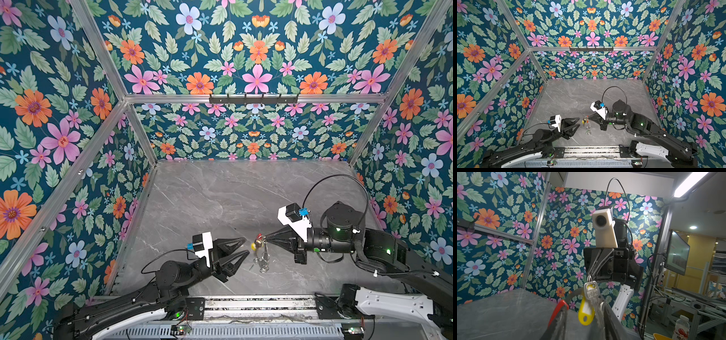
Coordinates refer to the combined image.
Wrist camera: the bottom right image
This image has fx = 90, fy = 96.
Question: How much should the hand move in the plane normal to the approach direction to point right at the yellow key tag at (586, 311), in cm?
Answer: right 0.1 centimeters; down 3.1 centimeters

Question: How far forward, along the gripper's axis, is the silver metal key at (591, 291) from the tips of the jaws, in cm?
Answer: 3.5 centimeters

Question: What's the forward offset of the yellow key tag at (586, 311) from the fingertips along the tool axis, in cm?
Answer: 2.1 centimeters

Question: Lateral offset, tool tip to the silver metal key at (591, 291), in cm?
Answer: right 0.9 centimeters

